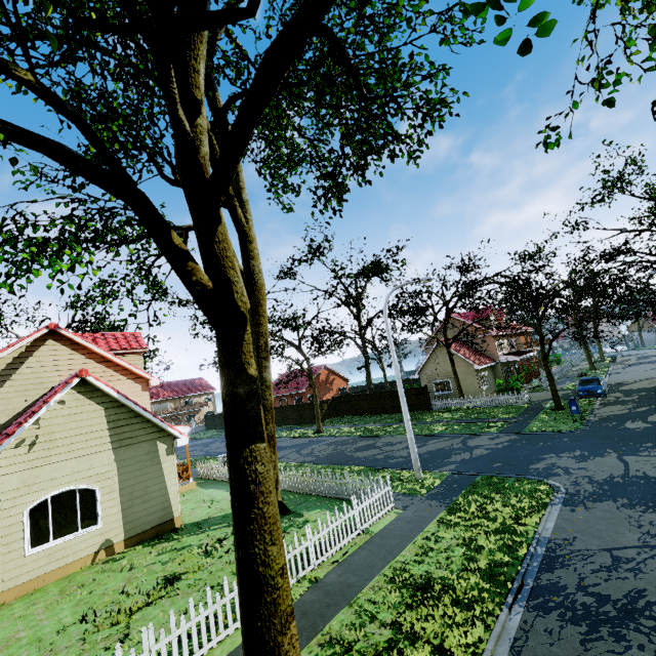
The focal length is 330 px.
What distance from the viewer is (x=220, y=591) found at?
8.08 metres

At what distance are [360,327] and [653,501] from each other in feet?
127

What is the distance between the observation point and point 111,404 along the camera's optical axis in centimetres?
1259

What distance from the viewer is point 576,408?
62.1 feet

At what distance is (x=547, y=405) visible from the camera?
24.6 meters

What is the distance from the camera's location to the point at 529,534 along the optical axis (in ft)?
28.5

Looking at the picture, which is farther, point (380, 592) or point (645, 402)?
point (645, 402)

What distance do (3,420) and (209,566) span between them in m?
11.6

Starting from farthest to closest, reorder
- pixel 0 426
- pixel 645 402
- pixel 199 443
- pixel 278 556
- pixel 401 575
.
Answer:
1. pixel 199 443
2. pixel 645 402
3. pixel 0 426
4. pixel 401 575
5. pixel 278 556

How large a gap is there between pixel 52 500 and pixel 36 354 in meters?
7.61

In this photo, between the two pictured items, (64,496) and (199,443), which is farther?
(199,443)

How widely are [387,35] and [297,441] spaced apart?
89.9ft

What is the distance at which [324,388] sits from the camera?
50500 mm

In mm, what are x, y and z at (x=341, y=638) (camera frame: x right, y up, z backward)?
(265, -5941, -6285)

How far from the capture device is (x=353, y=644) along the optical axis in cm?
610

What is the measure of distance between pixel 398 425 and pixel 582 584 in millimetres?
20796

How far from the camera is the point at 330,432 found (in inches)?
1199

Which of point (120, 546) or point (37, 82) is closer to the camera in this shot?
point (37, 82)

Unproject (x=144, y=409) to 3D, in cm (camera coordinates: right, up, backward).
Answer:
(-734, -325, -1309)

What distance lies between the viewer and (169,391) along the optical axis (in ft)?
204

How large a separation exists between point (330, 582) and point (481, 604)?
3397 mm

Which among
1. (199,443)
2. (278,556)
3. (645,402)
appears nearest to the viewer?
(278,556)

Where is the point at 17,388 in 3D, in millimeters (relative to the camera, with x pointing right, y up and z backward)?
(-13648, -2684, -14438)
